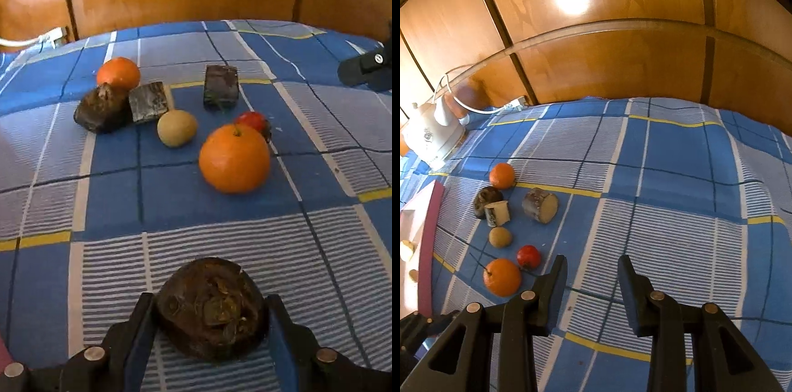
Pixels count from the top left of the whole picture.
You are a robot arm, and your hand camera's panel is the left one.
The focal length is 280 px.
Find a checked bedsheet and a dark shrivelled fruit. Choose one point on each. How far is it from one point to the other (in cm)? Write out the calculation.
Checked bedsheet: at (370, 255), depth ≈ 14.4 cm
Dark shrivelled fruit: at (211, 308), depth ≈ 10.0 cm
Gap across the image ≈ 9.4 cm
Depth gap = 14.4 − 10.0 = 4.4 cm
Total distance = √(gap across the image² + depth gap²) = √(9.4² + 4.4²) = 10.4 cm
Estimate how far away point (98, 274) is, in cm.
13.3
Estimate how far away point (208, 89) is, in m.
0.20
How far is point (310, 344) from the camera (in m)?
0.08
